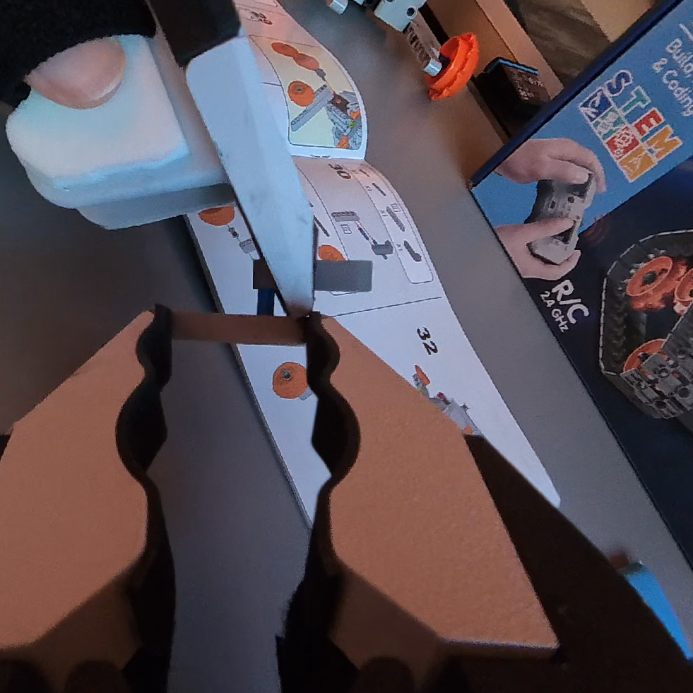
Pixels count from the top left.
distance from camera to the spot at 609,518?

273 millimetres

distance from camera to the spot at 679,367?

286 millimetres

distance from camera to the spot at 182,252?

195 millimetres

distance from camera to the spot at 525,90?

462 millimetres

distance from camera to the spot at 320,287?

151 millimetres

